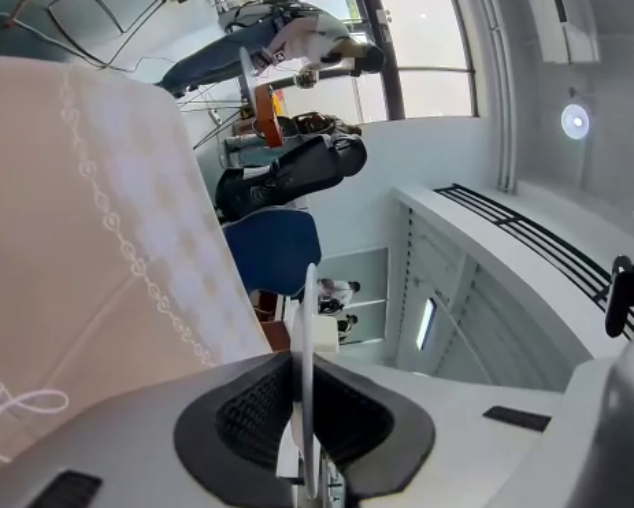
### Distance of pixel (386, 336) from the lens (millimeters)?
5461 millimeters

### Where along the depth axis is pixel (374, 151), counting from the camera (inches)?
127.2 inches

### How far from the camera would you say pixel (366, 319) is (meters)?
5.200 meters

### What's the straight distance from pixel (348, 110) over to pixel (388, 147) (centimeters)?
92.4 centimeters

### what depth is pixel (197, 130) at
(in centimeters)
142.7 centimeters

